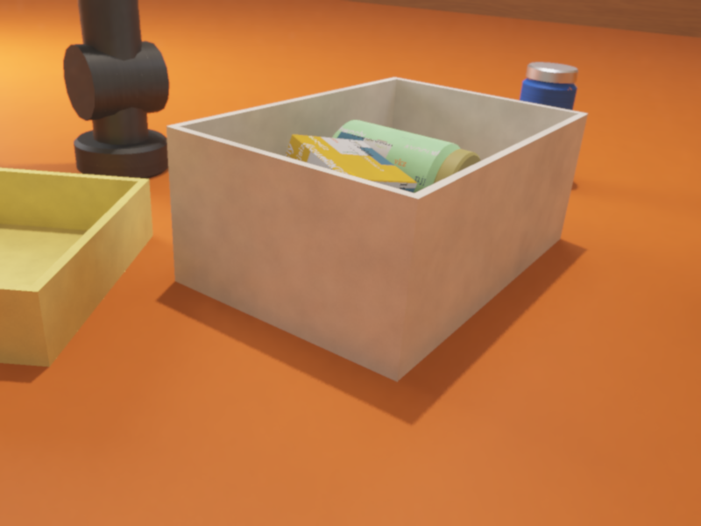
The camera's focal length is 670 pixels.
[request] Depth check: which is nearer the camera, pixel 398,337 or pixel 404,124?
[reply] Pixel 398,337.
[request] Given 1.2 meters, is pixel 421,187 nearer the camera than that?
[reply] Yes.
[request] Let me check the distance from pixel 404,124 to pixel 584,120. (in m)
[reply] About 0.184 meters.
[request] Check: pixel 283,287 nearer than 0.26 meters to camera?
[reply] No.
